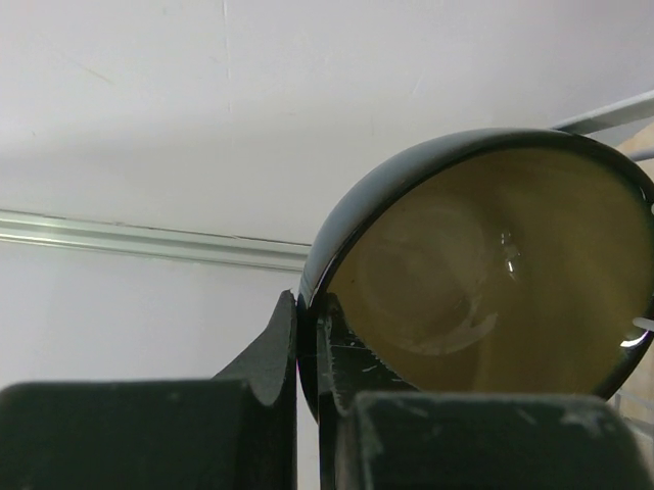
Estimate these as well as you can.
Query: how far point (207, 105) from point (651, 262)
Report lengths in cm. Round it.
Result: 27 cm
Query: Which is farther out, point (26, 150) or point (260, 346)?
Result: point (26, 150)
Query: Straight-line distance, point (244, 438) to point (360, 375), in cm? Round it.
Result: 5 cm
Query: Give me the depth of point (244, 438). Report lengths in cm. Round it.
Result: 4 cm
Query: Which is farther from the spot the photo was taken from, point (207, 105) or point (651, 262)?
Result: point (207, 105)
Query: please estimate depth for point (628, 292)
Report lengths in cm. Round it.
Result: 15 cm
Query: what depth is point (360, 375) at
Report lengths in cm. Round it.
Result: 8 cm
